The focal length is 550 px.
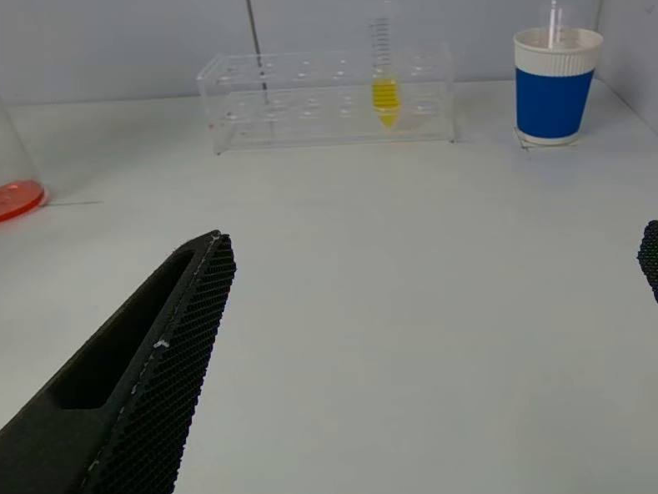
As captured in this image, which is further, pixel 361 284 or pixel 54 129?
pixel 54 129

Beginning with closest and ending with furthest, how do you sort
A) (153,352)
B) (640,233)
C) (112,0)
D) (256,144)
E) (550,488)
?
(153,352)
(550,488)
(640,233)
(256,144)
(112,0)

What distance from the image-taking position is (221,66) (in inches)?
24.61

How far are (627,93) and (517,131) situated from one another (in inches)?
6.27

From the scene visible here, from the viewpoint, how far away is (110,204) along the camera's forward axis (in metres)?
0.49

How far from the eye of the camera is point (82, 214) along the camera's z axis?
1.571 feet

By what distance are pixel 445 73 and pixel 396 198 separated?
6.97 inches

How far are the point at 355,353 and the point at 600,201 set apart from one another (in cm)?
24.3

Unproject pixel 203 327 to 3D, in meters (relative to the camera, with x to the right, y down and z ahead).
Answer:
(-0.024, 0.016, 0.111)

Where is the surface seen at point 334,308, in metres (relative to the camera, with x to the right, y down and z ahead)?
(0.004, 0.038, 0.340)

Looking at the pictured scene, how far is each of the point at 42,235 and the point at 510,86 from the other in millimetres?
508

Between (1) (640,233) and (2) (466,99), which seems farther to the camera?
(2) (466,99)

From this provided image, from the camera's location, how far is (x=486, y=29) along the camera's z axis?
63.0 centimetres

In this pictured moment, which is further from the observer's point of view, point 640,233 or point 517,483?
point 640,233

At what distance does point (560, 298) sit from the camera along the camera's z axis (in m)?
0.32

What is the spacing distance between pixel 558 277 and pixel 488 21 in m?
0.41

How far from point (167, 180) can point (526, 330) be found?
353 mm

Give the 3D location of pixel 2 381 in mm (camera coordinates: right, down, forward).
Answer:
(-181, 76, 324)

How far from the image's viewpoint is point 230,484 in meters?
0.25

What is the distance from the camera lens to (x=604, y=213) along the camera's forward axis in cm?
39.3

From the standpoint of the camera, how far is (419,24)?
2.084 ft

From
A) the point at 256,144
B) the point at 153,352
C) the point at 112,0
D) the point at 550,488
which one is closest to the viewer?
the point at 153,352

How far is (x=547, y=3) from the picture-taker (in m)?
0.61
